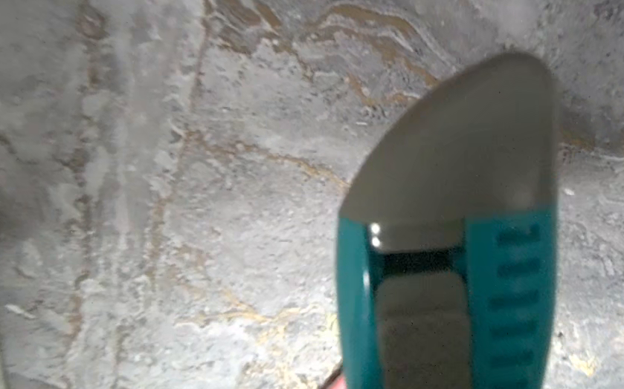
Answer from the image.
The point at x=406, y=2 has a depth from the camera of 0.149 m.
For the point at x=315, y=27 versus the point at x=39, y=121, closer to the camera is the point at x=315, y=27.
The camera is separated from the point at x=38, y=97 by 0.201 m.
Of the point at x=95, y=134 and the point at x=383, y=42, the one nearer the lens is the point at x=383, y=42.
